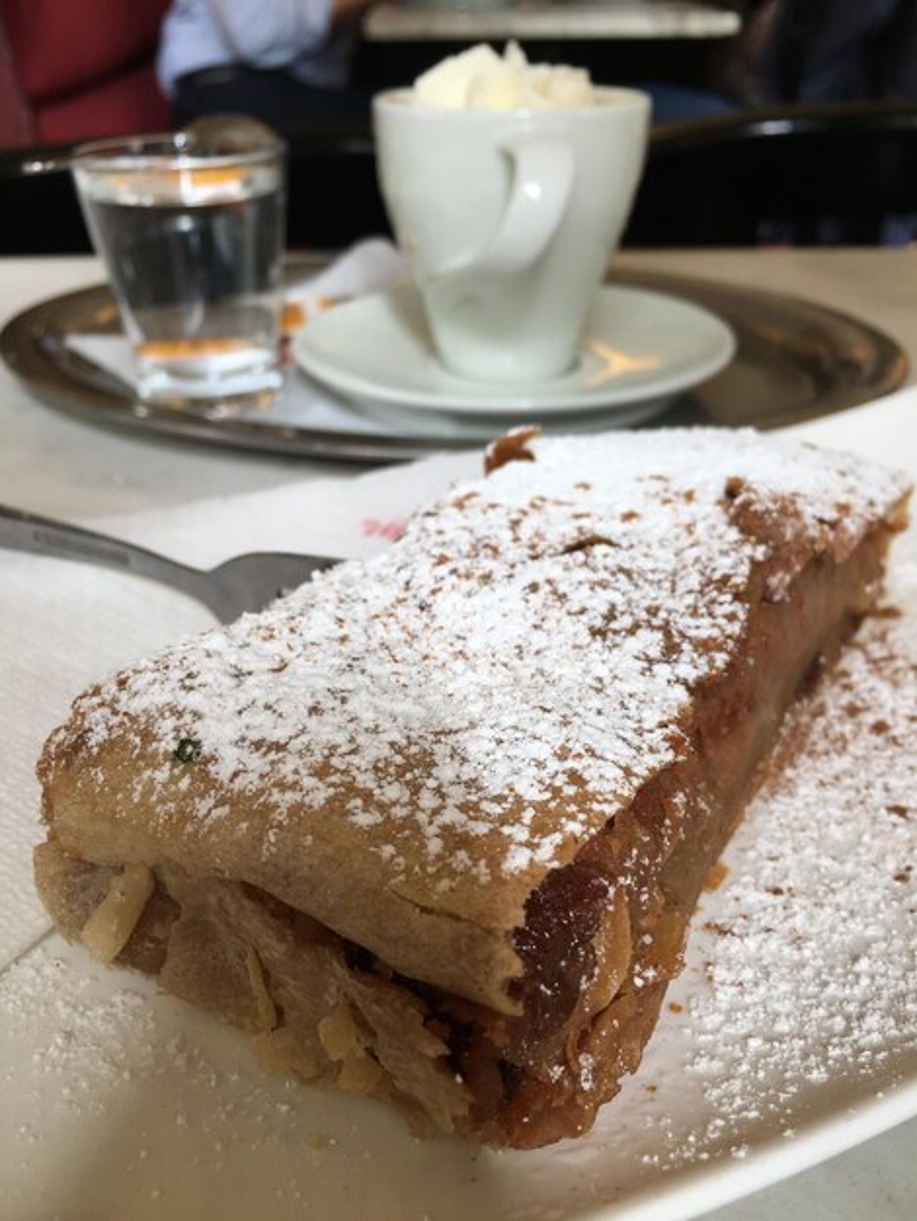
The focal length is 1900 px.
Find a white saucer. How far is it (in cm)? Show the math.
Location: (445, 400)
Endpoints: (301, 365), (730, 357)
Apparent size = sqrt((730 - 301)^2 + (365 - 357)^2) = 429 px
True size: about 13.6 cm
Distance = focal length * true size / apparent size = 1900 * 13.6 / 429 = 60.2 cm
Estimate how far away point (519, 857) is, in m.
0.364
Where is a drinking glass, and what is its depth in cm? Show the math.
Location: (192, 258)
Endpoints: (168, 137), (223, 410)
Apparent size = sqrt((223 - 168)^2 + (410 - 137)^2) = 278 px
True size: about 9.0 cm
Distance = focal length * true size / apparent size = 1900 * 9.0 / 278 = 61.5 cm
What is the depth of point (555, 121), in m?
0.555
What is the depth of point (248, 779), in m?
0.381
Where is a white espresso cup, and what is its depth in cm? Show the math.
Location: (510, 221)
Endpoints: (490, 377), (521, 112)
Apparent size = sqrt((521 - 490)^2 + (377 - 112)^2) = 267 px
True size: about 8.1 cm
Distance = focal length * true size / apparent size = 1900 * 8.1 / 267 = 57.6 cm
